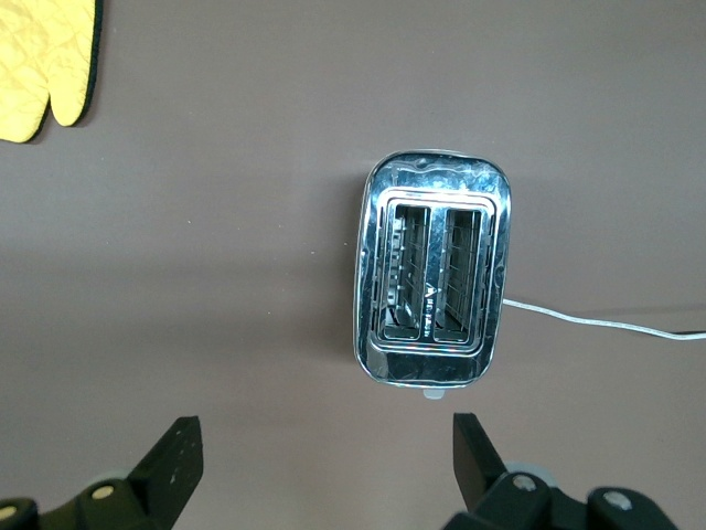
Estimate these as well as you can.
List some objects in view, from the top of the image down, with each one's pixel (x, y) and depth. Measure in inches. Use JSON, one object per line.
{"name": "yellow oven mitt", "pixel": [49, 49], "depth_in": 22.5}
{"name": "silver toaster", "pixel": [434, 230], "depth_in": 17.2}

